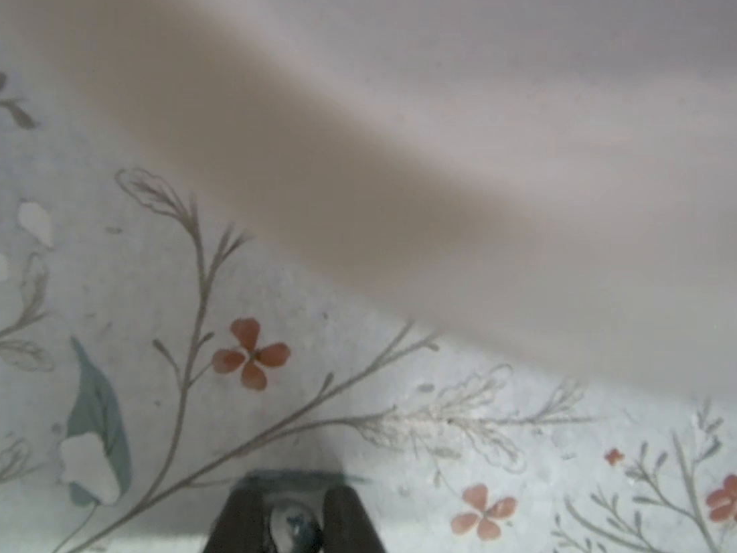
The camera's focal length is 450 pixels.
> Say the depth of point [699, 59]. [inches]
3.2 in
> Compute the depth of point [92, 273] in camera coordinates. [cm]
7.4 cm
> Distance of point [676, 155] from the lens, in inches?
3.4 in
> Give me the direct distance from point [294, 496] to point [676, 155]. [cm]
9.2 cm
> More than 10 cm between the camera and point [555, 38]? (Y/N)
N
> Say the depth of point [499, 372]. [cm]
9.1 cm
